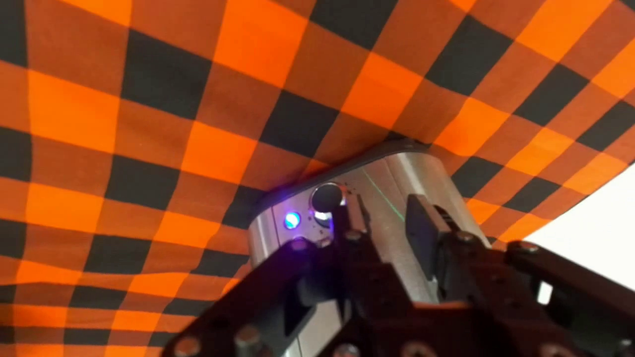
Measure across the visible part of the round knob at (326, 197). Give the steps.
Physical span: about 1.8 cm
Edges: (326, 183), (326, 212)
Span in pixels = 212 - 183 = 29 px
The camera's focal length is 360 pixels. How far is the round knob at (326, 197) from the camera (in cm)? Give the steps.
Distance = focal length * physical span / span in pixels = 360 * 1.8 / 29 = 22.3 cm
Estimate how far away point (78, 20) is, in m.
0.166
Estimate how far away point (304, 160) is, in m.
0.251
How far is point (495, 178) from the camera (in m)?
0.302
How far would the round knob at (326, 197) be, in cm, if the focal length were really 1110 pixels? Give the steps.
Distance = focal length * physical span / span in pixels = 1110 * 1.8 / 29 = 68.9 cm
